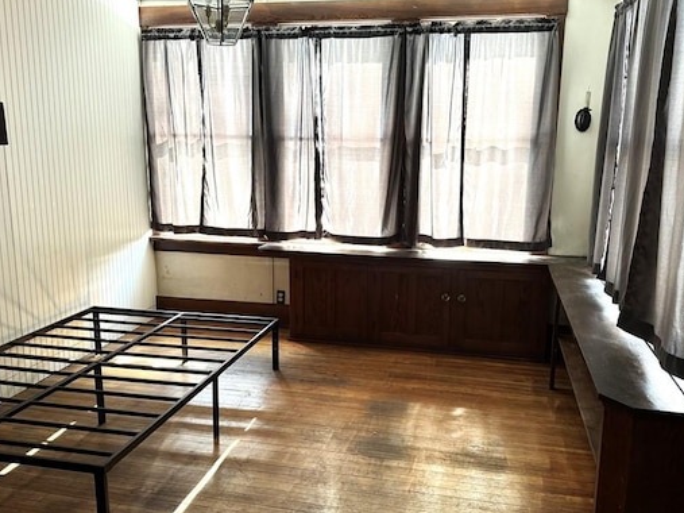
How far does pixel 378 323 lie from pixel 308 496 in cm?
200

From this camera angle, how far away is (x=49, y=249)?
3.96 metres

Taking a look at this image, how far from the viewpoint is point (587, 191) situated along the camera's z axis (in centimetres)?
435

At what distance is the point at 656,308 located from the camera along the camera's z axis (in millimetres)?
2261

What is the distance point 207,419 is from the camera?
3.45 meters

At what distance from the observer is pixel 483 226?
4.47 m

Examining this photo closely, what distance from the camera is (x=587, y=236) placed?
441cm

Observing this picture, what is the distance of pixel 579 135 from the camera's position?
4.29 meters

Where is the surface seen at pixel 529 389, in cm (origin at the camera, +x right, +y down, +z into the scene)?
(120, 85, 384)

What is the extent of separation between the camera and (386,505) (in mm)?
2609

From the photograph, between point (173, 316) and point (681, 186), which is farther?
point (173, 316)

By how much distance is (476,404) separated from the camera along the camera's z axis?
3.63 m

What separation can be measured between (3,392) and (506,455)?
116 inches

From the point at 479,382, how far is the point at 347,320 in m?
1.14

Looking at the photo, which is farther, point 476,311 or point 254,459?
point 476,311

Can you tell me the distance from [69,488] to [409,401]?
1878 millimetres

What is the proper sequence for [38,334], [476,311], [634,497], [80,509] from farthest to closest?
[476,311]
[38,334]
[80,509]
[634,497]

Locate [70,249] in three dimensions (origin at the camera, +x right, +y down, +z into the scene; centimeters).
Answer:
(-185, -5, 417)

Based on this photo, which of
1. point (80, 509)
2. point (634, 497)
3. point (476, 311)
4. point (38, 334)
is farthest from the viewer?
point (476, 311)

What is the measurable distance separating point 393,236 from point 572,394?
5.58 ft

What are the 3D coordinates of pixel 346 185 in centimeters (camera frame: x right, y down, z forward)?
(3, -55, 467)

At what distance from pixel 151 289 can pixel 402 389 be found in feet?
8.27

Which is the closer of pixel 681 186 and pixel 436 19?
pixel 681 186
